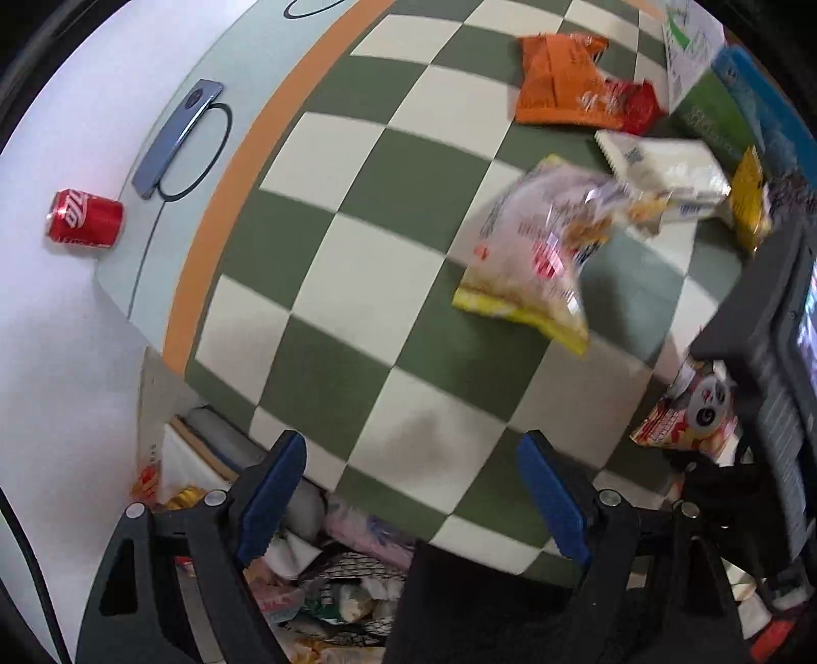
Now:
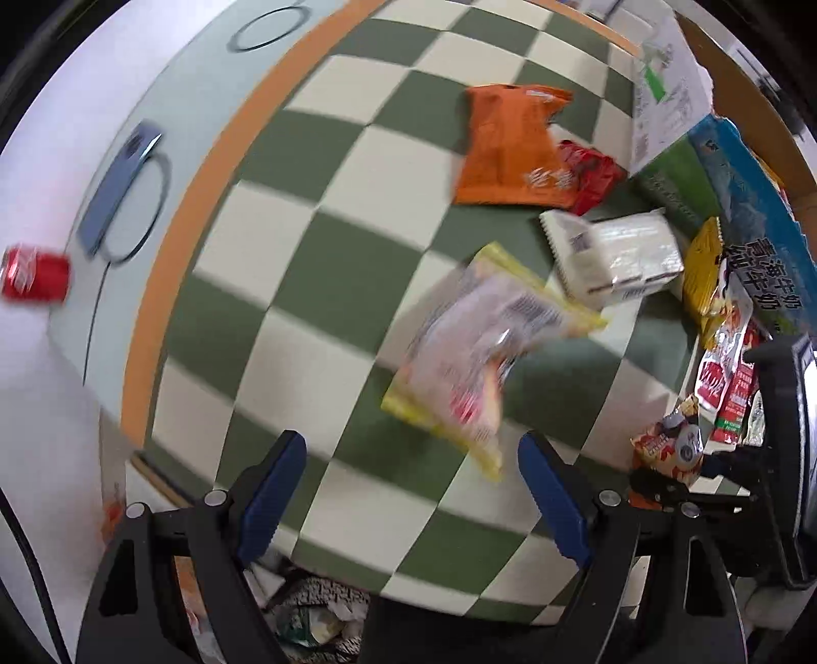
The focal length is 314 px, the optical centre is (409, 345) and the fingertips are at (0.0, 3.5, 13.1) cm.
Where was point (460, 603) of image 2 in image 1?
[519, 559]
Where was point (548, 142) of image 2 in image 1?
[593, 72]
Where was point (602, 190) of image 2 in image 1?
[646, 116]
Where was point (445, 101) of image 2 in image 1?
[497, 48]
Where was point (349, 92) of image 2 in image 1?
[409, 41]
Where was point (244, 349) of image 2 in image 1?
[307, 255]
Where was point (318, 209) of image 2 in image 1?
[386, 127]
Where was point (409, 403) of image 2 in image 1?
[482, 292]
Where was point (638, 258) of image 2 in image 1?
[688, 172]
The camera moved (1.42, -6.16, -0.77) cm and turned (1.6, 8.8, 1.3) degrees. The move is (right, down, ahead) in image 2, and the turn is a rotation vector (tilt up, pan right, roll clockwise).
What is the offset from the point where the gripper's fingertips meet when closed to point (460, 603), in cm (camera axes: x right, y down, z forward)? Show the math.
In image 1: (519, 559)
Lens distortion: too large to triangulate
Estimated depth ≈ 22.0 cm
Right of the camera ≈ 4.8 cm
Down from the camera ≈ 24.5 cm
From the fingertips = (right, down, depth) - fingertips = (4.8, 24.5, 22.0) - (0.0, 3.5, 13.1) = (4.8, 21.0, 8.9) cm
Would the fingertips close on that exact spot? no
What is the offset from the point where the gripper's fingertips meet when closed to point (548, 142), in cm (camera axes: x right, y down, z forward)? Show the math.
In image 1: (593, 72)
Lens distortion: too large to triangulate
Estimated depth ≈ 17.5 cm
Right of the camera ≈ 10.0 cm
Down from the camera ≈ -14.7 cm
From the fingertips = (right, down, depth) - fingertips = (10.0, -14.7, 17.5) - (0.0, 3.5, 13.1) = (10.0, -18.2, 4.4) cm
Would the fingertips close on that exact spot? no
